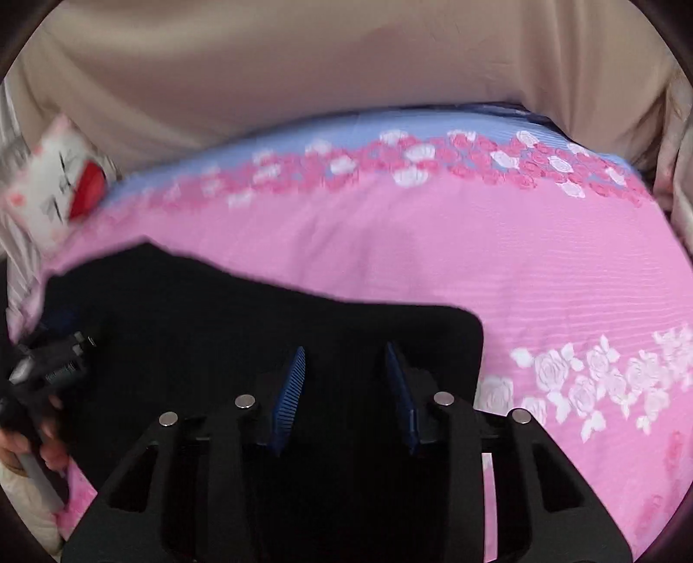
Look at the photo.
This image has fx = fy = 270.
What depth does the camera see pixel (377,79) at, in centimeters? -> 25.2 centimeters or so.
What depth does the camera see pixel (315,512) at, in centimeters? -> 8.9 centimeters or so.
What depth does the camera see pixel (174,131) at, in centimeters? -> 33.7 centimeters or so.
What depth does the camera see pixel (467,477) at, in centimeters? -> 4.6 centimeters or so.
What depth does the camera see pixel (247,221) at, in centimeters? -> 28.7 centimeters or so.
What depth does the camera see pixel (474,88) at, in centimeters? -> 24.6 centimeters or so.
